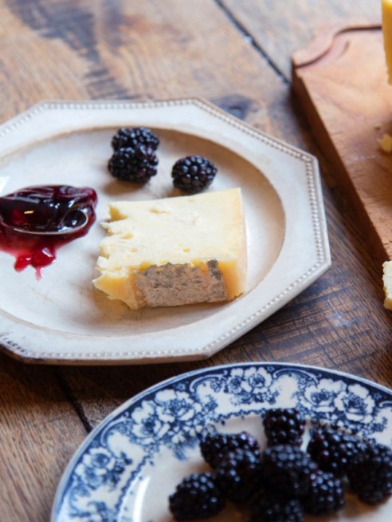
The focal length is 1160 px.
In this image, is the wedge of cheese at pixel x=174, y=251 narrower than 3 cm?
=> no
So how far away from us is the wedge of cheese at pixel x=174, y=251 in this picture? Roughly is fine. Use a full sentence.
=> The wedge of cheese at pixel x=174, y=251 lies at roughly 59 cm from the camera.
